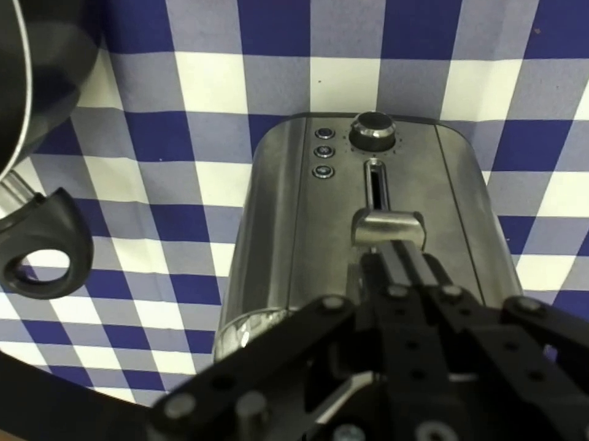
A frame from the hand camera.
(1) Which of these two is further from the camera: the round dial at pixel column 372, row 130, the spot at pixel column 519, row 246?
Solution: the spot at pixel column 519, row 246
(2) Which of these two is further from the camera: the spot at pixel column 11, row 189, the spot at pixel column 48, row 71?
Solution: the spot at pixel column 11, row 189
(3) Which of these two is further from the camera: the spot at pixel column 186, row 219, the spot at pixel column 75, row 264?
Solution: the spot at pixel column 186, row 219
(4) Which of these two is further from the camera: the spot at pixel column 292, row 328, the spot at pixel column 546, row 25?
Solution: the spot at pixel column 546, row 25
